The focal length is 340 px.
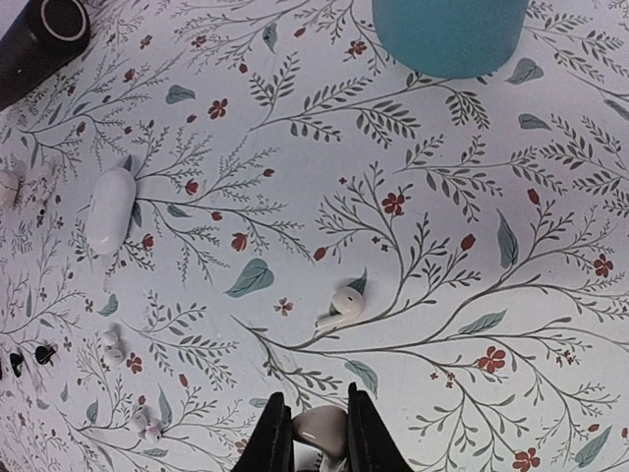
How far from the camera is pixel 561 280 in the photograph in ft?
0.51

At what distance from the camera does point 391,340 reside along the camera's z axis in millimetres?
176

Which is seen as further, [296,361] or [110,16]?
[110,16]

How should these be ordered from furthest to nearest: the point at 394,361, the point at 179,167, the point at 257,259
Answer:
the point at 179,167, the point at 257,259, the point at 394,361

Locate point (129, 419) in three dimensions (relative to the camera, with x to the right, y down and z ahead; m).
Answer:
(-0.149, 0.148, 0.211)

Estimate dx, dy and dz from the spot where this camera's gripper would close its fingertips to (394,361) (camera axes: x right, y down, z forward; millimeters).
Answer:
(42, 18, 80)

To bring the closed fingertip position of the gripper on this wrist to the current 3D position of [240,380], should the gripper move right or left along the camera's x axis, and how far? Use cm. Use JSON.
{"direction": "left", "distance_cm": 4.9}

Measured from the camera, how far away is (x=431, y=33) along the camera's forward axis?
0.15m

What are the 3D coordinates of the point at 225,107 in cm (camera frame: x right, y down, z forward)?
(-6.5, -9.1, 22.4)

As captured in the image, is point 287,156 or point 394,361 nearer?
point 394,361

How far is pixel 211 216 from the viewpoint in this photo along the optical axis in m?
0.21

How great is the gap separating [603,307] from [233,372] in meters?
0.23

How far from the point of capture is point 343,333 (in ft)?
0.60

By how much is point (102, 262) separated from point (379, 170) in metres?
0.22

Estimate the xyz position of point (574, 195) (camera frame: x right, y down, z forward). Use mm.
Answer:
(155, -23, 159)

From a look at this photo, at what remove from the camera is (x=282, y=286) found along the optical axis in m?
0.20

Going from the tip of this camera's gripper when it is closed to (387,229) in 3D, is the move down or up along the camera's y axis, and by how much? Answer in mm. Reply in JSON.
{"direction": "up", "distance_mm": 55}

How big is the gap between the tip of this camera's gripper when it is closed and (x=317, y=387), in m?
0.10

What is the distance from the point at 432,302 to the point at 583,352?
0.10 meters

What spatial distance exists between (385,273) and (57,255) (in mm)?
294

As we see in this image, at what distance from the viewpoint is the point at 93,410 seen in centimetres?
22.2

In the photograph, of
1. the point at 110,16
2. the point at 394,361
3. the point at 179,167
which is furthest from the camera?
the point at 110,16

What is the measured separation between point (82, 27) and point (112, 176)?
244 mm

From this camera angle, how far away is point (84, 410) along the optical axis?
0.23m

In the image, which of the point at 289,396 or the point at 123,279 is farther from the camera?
the point at 123,279

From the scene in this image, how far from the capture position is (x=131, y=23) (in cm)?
27.8

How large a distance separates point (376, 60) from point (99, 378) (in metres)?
0.33
